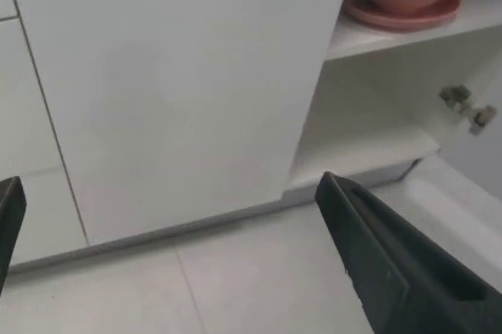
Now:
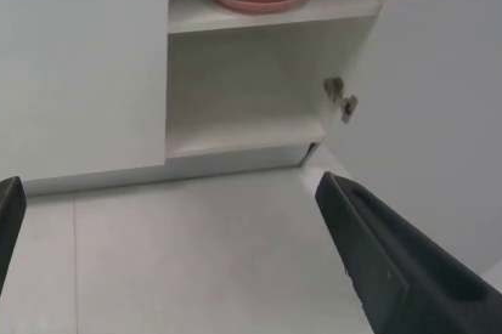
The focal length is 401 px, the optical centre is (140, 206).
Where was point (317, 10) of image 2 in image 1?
[472, 20]
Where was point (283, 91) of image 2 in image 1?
[376, 102]
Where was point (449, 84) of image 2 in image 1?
out of view
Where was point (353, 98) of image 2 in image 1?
[489, 109]
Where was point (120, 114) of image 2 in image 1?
[251, 154]
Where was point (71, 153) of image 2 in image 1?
[189, 201]
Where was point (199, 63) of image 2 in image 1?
hidden
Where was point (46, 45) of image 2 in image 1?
[193, 91]
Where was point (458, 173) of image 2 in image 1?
out of view
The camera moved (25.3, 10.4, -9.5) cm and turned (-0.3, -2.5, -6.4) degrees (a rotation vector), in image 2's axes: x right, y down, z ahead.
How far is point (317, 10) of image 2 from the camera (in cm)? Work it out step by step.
Match in image 1: (472, 20)
Lens distortion: too large to triangulate
Depth ≈ 65.5 cm
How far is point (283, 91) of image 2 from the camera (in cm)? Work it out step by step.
Match in image 1: (376, 102)
Lens distortion: small
Without the rotation = (376, 102) rotated by (0.3, 2.5, 6.4) degrees = (411, 126)
Shift in x = 411 − 283 = 128 px
Pixels from centre = 411 − 140 = 271 px
Depth = (focal length × move right − pixels from centre × move ahead) / shift = (401 × 25.3 − 271 × (-9.5)) / 128 = (10145.3 − (-2574.5)) / 128 = 12719.8 / 128 = 99.4 cm
